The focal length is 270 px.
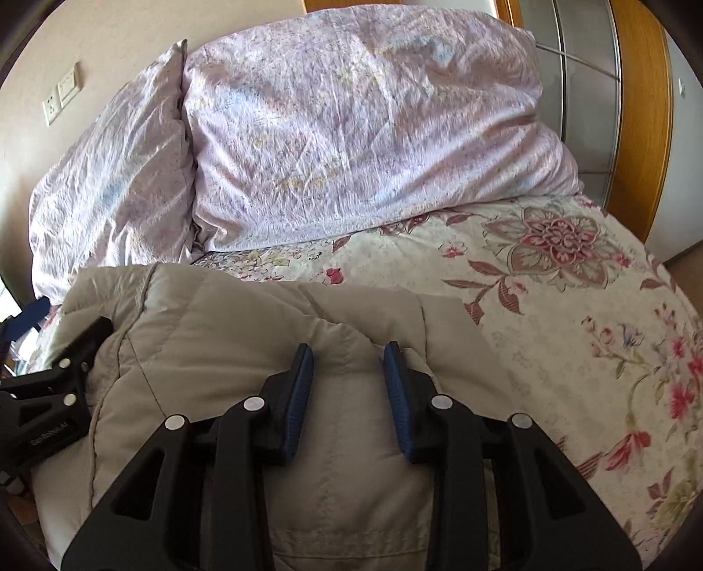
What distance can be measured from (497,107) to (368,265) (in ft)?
0.90

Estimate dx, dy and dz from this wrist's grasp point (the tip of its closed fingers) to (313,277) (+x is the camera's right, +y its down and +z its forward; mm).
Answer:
(-38, -44, 134)

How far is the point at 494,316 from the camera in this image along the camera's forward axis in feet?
0.61

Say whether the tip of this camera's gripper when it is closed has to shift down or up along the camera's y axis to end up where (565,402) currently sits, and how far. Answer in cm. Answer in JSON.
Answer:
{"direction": "down", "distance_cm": 3.9}

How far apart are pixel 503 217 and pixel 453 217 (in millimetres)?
66

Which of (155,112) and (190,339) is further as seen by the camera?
(155,112)

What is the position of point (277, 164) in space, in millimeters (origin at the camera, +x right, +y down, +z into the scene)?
(-89, -147, 295)

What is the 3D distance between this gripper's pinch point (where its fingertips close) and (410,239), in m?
0.18

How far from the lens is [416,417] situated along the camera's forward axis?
0.07 meters

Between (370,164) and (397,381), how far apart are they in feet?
0.87

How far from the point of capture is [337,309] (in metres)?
0.13

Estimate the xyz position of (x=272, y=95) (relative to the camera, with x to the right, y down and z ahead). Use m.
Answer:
(-0.093, -0.224, 0.251)

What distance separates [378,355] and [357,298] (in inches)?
1.22

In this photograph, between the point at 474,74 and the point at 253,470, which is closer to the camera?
the point at 253,470

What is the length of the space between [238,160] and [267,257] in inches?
5.18

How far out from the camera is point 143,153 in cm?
27.2

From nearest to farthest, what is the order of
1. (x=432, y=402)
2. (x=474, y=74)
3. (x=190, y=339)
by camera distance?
(x=432, y=402)
(x=190, y=339)
(x=474, y=74)

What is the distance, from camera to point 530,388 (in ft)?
0.45

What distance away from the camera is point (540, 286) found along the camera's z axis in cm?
19.8

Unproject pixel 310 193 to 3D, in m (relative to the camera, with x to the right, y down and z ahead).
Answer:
(-0.047, -0.109, 0.305)

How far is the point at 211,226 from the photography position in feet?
1.09

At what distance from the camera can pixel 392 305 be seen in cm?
12.6

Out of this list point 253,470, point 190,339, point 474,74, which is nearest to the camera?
point 253,470

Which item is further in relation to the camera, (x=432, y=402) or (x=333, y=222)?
(x=333, y=222)

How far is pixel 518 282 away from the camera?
20.7 cm

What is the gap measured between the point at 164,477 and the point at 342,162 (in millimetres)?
314

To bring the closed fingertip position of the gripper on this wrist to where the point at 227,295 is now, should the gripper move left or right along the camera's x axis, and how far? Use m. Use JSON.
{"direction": "left", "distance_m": 0.060}
